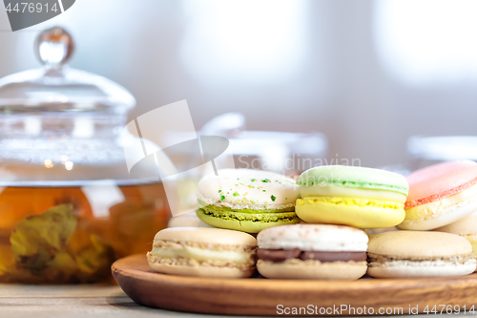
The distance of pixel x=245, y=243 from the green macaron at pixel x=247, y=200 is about 2.3 cm.
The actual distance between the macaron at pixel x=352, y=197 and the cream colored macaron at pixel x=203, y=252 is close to 6.6 cm.
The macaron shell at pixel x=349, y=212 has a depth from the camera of 29.6 cm.
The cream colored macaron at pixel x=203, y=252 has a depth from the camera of 29.5 cm.
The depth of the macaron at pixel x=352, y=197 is 29.8 cm.
